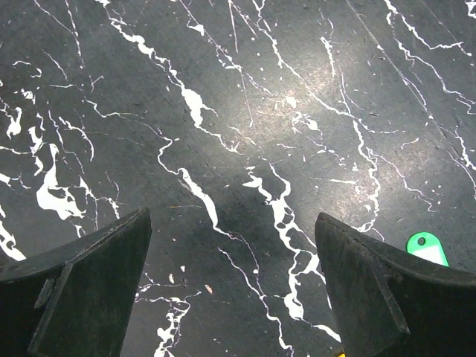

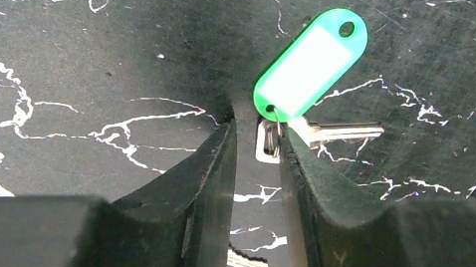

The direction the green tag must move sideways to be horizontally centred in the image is left.
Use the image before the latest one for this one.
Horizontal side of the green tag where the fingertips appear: left
